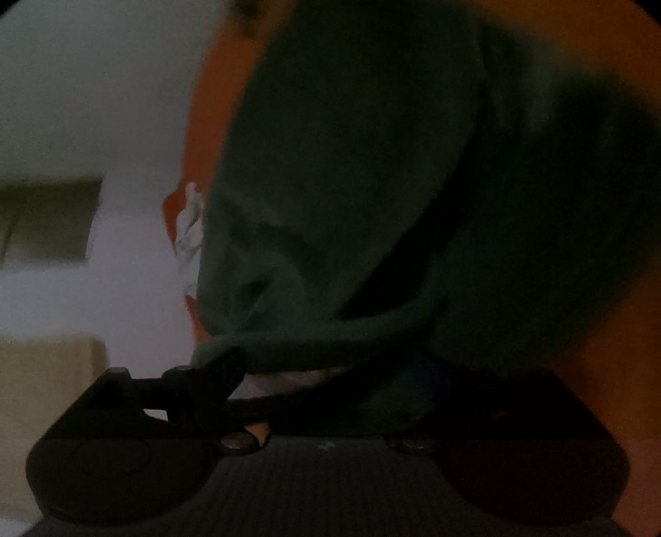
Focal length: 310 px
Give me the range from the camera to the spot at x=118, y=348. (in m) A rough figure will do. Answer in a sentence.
Relative to the camera, the spot at x=118, y=348 sits at a depth of 0.85m.
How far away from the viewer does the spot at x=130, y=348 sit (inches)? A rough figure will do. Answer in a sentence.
The z-distance from the camera to the spot at x=130, y=348 is 34in.
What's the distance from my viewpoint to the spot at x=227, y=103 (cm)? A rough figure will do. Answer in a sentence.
Looking through the camera, the spot at x=227, y=103 is about 52cm away.
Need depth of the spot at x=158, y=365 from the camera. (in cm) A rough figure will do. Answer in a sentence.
The spot at x=158, y=365 is at a depth of 88cm.
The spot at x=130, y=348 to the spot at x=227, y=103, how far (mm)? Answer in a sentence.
The actual distance between the spot at x=130, y=348 and the spot at x=227, y=103 is close to 837mm.
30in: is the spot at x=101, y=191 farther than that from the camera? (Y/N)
Y
